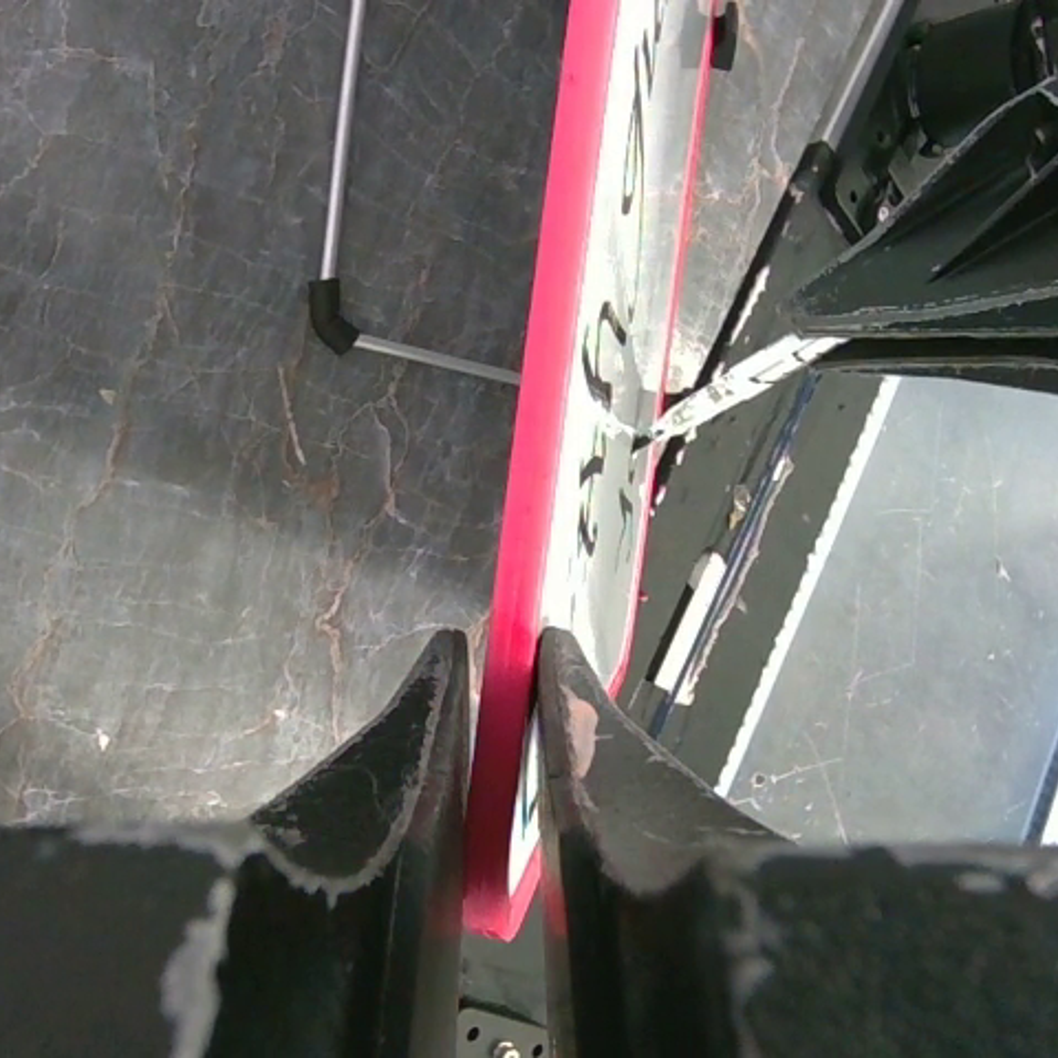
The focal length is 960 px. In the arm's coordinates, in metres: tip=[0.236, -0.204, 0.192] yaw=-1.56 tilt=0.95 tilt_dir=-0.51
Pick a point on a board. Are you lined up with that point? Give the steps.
Board: pixel (547, 563)
Going straight down, the gripper lands at: (166, 547)
Offset right in the picture ≈ -0.005 m (as if seen from straight overhead; perspective puts the point's pixel right of the landing spot)
Offset up in the picture ≈ 0.016 m
Picture right, in the arm's axes = (cos(yaw), sin(yaw)) = (cos(-1.56), sin(-1.56)) = (0.011, -1.000)
Picture up, in the arm's axes = (-sin(yaw), cos(yaw)) = (1.000, 0.011)
Move = offset right × picture right + offset up × picture up = -0.005 × (0.011, -1.000) + 0.016 × (1.000, 0.011) = (0.016, 0.005) m
New position = tip + move = (0.236, -0.204) + (0.016, 0.005) = (0.252, -0.199) m
Distance to move = √(0.016² + 0.005²) = 0.017 m
Lined up (within 0.02 m)? 0.017 < 0.02, so yes
